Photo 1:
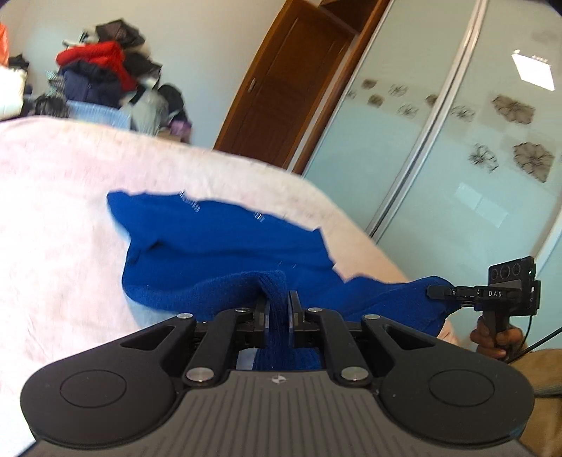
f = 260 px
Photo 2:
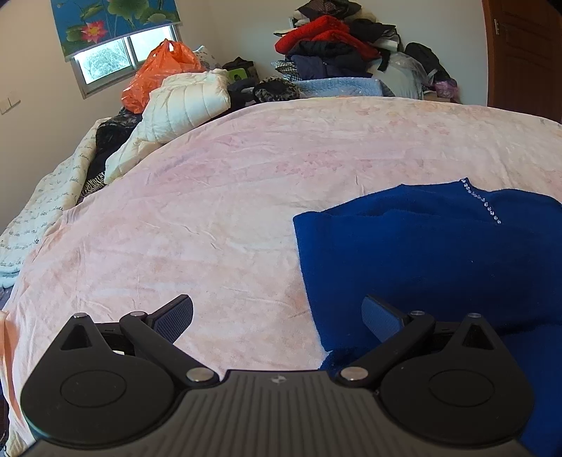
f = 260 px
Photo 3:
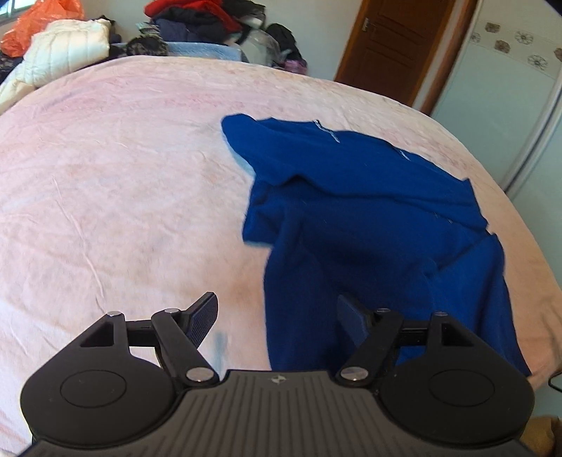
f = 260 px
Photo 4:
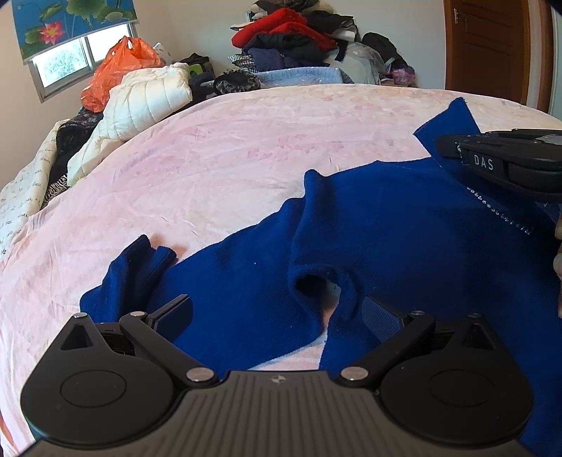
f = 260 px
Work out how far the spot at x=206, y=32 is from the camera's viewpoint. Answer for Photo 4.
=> Somewhere near 205 centimeters.
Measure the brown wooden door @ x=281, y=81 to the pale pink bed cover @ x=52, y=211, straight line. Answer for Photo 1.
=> It's about 270 centimeters.
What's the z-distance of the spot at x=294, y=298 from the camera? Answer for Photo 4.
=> 20 centimeters, roughly.
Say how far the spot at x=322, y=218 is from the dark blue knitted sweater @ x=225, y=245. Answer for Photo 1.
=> My estimate is 44 centimeters.
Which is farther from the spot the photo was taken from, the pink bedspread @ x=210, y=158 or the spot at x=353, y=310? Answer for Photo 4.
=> Farther: the pink bedspread @ x=210, y=158
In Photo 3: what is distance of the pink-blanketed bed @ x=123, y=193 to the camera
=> Around 23 centimeters.
